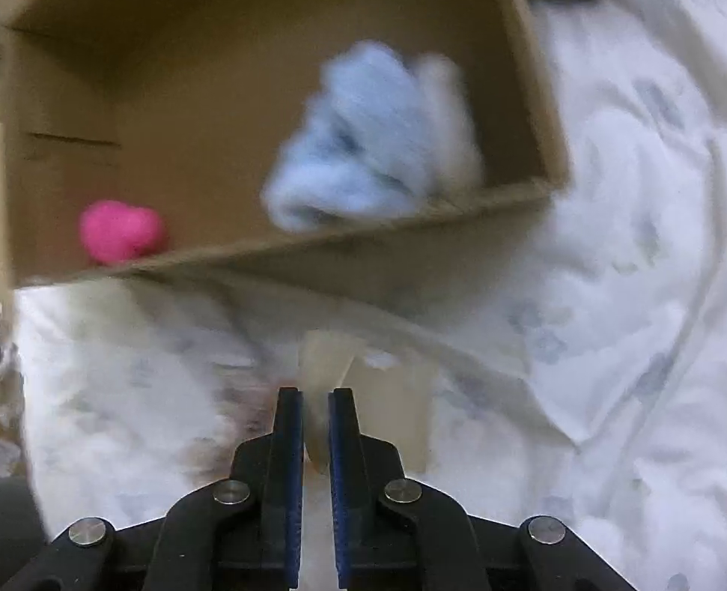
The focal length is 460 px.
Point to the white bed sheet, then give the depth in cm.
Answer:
[694, 255], 16.4 cm

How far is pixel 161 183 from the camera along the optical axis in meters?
0.283

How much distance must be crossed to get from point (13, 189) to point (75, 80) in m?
0.100

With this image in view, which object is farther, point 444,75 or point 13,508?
point 13,508

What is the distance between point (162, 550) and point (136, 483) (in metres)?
0.247

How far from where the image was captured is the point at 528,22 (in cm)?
10.5

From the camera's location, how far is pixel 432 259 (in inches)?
8.41

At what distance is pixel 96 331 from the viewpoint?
0.974 feet

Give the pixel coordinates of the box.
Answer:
(290, 247)

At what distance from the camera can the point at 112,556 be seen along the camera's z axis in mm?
60

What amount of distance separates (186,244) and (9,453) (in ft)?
3.700

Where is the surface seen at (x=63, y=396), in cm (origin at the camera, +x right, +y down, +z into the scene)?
(-23.9, 8.4, 30.7)

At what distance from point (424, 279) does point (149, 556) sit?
0.172 meters

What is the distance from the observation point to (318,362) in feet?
0.460

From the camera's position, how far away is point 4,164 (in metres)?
0.207

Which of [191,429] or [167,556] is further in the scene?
[191,429]

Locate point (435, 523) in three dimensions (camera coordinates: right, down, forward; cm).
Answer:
(1.3, 4.0, 7.3)

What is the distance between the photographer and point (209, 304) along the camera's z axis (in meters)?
0.233
